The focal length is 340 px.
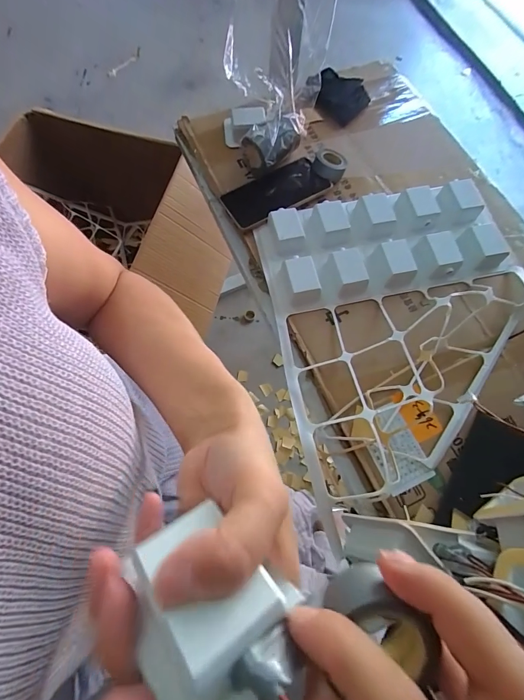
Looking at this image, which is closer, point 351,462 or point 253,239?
point 351,462

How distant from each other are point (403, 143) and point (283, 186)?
224mm

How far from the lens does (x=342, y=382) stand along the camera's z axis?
436 millimetres

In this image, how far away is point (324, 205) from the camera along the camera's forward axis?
0.497 meters

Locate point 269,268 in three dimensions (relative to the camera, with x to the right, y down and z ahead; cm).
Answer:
(1.2, -11.8, 49.5)

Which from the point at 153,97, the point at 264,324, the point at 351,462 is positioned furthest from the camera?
the point at 153,97

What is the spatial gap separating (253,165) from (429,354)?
0.394 metres

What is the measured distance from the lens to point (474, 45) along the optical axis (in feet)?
4.495

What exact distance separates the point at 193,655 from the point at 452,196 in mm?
607

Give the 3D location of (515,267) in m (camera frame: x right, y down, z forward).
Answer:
(0.363, -0.118, 0.485)

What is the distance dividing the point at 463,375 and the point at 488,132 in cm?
156.1

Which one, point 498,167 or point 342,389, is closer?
point 342,389

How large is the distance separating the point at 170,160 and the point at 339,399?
2.369 ft

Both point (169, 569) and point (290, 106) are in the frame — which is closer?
point (169, 569)

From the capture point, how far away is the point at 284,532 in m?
0.156

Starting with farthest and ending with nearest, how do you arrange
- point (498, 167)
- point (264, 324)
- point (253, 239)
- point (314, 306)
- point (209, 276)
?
point (498, 167) → point (264, 324) → point (209, 276) → point (253, 239) → point (314, 306)

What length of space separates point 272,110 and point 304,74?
8.2 centimetres

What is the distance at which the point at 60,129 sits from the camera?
80.7 cm

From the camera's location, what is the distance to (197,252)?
0.758 meters

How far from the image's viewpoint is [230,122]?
578 mm

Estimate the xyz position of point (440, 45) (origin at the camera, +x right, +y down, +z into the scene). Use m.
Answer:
(0.746, -1.269, 1.414)

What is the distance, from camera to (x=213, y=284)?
789 millimetres

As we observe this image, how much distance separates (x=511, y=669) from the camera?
0.102 m
